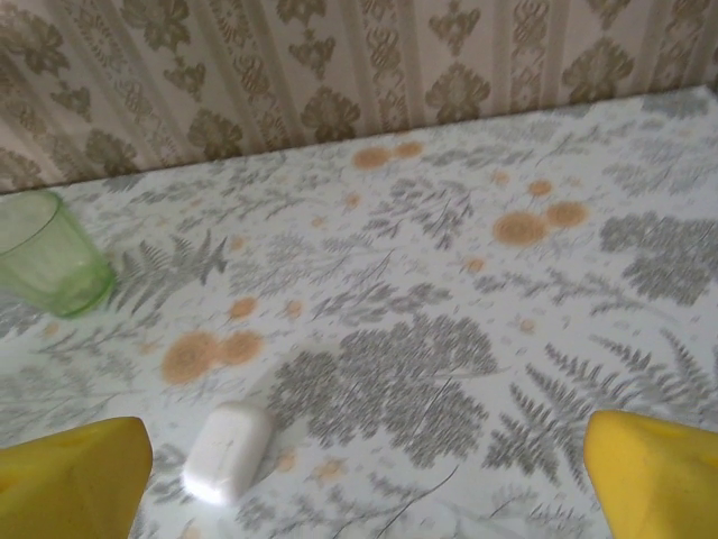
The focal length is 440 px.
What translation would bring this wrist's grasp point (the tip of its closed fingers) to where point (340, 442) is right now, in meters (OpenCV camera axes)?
(-0.015, 0.072, 0.179)

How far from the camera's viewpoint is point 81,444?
0.077 m

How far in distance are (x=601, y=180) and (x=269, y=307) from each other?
0.305 meters

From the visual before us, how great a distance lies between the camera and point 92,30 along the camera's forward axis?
0.438 meters

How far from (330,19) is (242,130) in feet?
0.540

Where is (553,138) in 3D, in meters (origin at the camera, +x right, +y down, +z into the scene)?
(0.189, -0.129, 0.430)

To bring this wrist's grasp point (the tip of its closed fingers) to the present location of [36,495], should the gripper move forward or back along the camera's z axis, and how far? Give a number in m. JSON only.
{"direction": "back", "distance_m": 0.030}

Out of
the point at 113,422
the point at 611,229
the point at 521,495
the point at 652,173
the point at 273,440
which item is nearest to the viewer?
the point at 113,422

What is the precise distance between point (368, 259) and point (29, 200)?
0.971 ft

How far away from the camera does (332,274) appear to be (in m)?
0.367

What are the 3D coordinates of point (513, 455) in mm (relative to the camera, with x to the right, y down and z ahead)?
(86, 106, 248)

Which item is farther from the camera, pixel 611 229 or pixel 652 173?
pixel 652 173

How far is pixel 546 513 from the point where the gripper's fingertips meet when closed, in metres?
0.188

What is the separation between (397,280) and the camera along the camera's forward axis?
0.350 m

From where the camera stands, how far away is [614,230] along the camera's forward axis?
0.340 m

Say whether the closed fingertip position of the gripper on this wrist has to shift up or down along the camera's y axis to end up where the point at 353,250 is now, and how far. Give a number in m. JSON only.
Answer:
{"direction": "up", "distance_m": 0.051}

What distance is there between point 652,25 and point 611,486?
0.485 m

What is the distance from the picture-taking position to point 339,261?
0.377 meters

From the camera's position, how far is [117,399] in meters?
0.326

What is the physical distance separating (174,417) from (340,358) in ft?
0.407

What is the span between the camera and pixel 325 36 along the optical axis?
434 millimetres

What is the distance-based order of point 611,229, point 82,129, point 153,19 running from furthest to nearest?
point 82,129
point 153,19
point 611,229

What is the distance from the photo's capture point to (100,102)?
0.496 meters

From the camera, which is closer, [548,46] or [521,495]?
[521,495]

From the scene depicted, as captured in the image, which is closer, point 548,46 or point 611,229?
point 611,229

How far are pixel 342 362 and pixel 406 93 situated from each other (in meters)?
0.310

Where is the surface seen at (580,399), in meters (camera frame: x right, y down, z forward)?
(0.131, 0.078, 0.261)
